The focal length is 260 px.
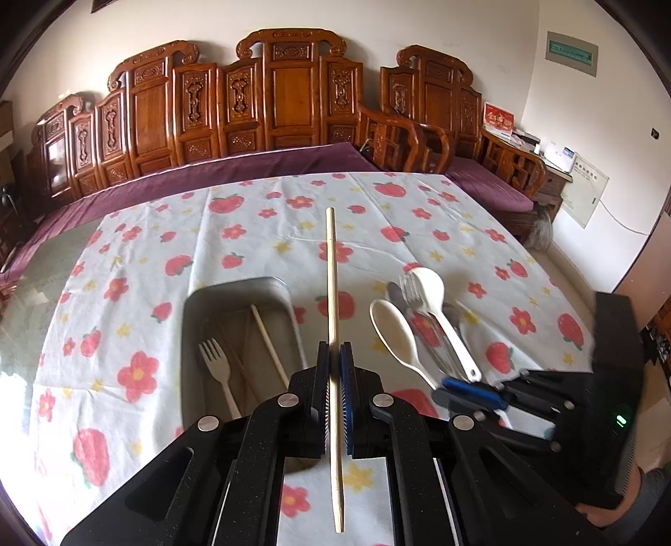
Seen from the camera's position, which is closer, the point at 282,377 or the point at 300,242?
the point at 282,377

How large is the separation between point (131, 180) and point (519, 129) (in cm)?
248.1

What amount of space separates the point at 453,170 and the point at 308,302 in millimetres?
1051

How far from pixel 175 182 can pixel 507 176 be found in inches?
64.92

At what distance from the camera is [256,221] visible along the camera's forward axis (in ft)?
1.51

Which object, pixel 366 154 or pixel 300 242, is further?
pixel 366 154

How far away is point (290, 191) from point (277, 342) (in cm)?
37.7

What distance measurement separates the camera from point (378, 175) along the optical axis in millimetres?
653

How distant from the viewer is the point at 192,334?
25.5 centimetres

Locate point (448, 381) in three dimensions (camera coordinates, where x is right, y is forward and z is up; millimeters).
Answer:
(92, 185, -77)

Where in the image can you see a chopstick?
(334, 269)

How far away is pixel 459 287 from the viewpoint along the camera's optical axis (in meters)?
0.38

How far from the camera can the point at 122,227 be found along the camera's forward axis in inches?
17.36

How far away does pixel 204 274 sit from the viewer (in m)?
0.36

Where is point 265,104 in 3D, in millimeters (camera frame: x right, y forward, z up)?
(-324, 952, 839)

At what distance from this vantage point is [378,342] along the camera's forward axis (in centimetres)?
30.4

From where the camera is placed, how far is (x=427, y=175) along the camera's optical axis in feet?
2.29

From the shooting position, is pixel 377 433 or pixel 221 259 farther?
pixel 221 259
